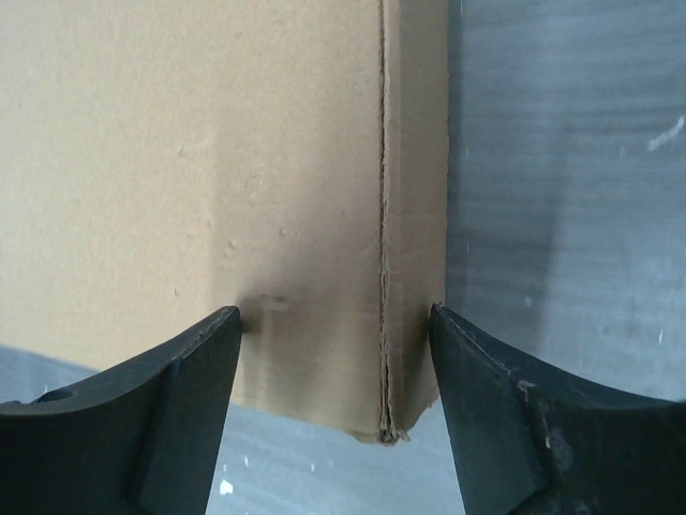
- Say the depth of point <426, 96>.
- Somewhere near 142 mm.
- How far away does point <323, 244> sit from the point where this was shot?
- That's 134 mm.
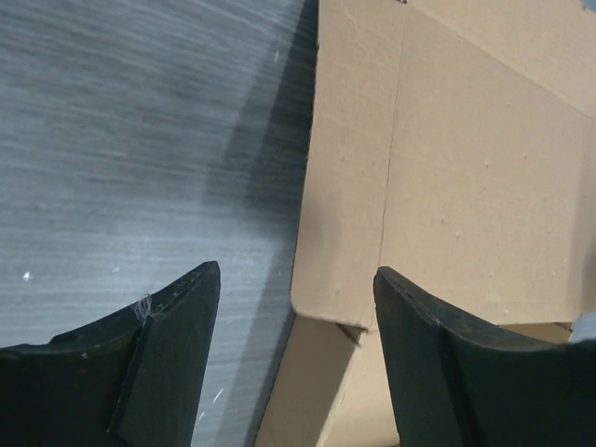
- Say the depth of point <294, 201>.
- Somewhere near 215 mm.
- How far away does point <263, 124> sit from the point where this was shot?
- That's 189 mm.
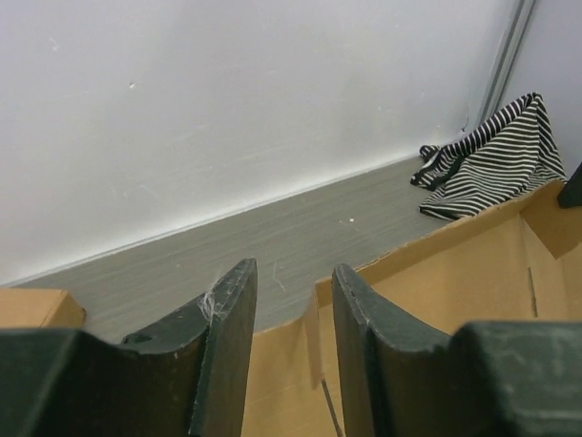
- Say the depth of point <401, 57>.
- Somewhere near 643 mm.
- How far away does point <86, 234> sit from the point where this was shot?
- That's 567 mm.
